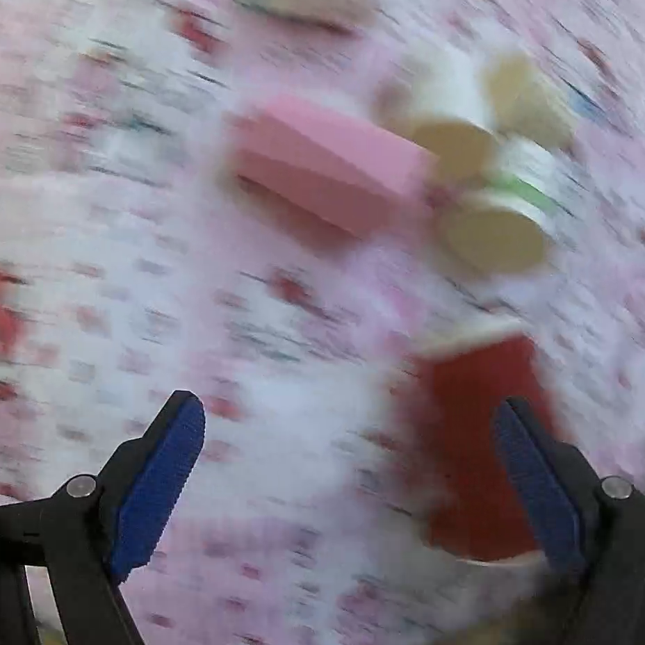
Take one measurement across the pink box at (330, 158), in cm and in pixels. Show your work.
Physical span ≈ 6.0 cm
Endpoints: (305, 215), (350, 116)
Span in the image = sqrt((350 - 305)^2 + (215 - 116)^2) = 109 px
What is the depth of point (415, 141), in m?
0.245
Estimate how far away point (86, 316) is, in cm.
18.6
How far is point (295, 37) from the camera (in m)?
0.272
